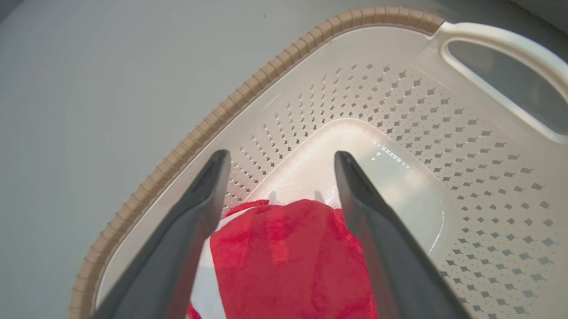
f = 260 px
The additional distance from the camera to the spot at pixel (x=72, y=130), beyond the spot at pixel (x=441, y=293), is 27.0 centimeters.
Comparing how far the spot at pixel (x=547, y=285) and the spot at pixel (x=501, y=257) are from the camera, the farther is the spot at pixel (x=501, y=257).
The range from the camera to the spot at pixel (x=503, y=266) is 20.9 centimeters.
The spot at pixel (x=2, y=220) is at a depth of 30.9 centimeters.
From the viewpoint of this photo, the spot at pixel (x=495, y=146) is 20.3 centimeters away.
